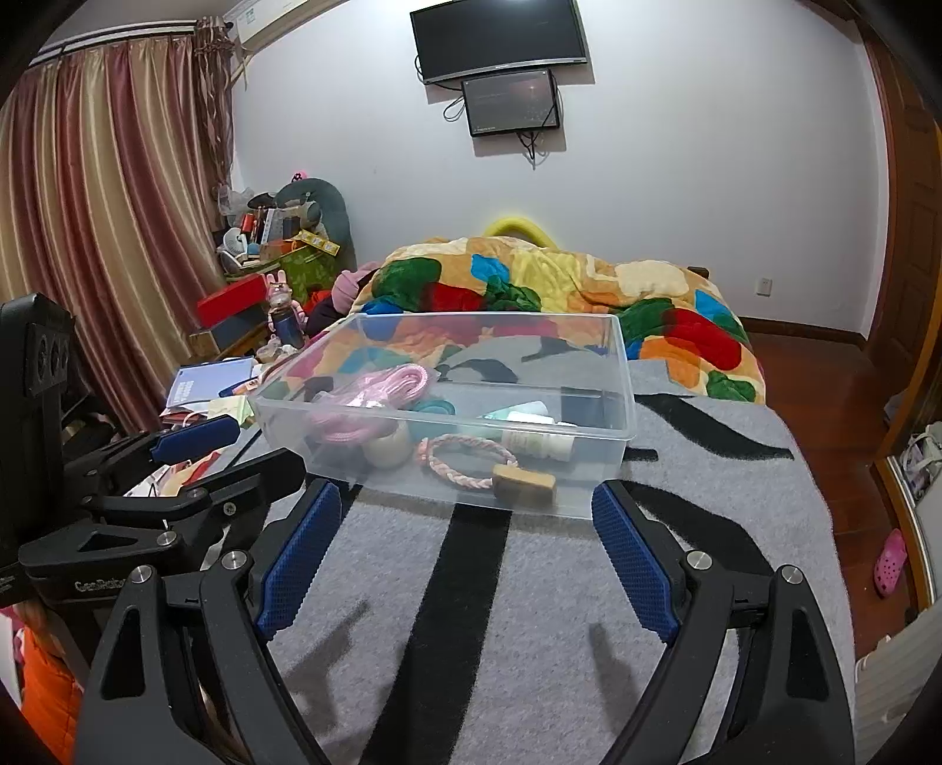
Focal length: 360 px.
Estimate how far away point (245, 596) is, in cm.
6.2
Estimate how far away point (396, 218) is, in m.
1.698
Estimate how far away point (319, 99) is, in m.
1.357
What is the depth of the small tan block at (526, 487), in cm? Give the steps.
Real size ≈ 3.7 cm
Opposite edges: (492, 481), (554, 493)
Apparent size = √((554 - 492)² + (493 - 481)²) = 63 px
Distance from the camera = focal length × real size / apparent size = 360 × 3.7 / 63 = 21.1 cm
